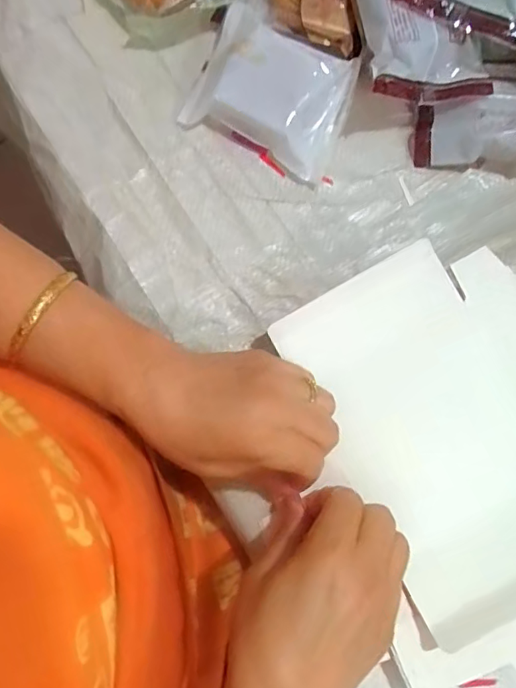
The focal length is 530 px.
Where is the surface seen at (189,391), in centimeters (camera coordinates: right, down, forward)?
(-4.1, 2.8, 31.9)

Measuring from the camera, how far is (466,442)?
366mm

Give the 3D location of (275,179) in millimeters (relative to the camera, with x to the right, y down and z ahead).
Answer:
(14, -133, 424)

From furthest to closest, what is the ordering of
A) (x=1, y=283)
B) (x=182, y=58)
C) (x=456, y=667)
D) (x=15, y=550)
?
(x=182, y=58) → (x=456, y=667) → (x=1, y=283) → (x=15, y=550)

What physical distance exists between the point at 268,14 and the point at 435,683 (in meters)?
0.510

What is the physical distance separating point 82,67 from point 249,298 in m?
0.238

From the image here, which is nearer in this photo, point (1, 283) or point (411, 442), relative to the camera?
point (1, 283)

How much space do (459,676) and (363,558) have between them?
123 millimetres

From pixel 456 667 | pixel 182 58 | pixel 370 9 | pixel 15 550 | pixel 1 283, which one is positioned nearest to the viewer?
pixel 15 550

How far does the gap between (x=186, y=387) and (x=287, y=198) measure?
187mm

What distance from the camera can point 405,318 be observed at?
36.6cm

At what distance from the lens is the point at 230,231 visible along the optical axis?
16.16 inches

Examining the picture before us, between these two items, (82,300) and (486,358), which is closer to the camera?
(82,300)

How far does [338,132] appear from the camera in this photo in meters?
0.423

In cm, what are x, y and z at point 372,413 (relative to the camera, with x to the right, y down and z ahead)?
(8.2, 4.9, 37.8)

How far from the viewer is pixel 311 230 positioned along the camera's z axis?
16.42 inches

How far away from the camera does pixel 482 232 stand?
1.356 ft

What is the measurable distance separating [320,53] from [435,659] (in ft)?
1.444

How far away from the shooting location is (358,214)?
0.420 m

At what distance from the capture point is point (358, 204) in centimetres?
42.1

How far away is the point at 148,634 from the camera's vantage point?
0.310 meters

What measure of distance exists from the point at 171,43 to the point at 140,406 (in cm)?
32.1

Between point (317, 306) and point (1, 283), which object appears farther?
point (317, 306)
